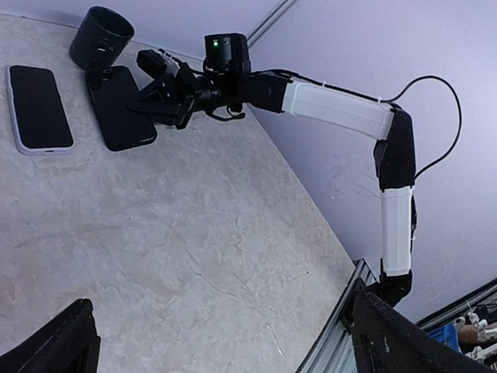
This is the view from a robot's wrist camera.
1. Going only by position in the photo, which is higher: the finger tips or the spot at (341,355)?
the finger tips
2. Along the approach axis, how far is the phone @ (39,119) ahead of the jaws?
10 inches
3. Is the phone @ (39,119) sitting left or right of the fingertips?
left
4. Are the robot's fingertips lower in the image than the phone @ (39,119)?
yes
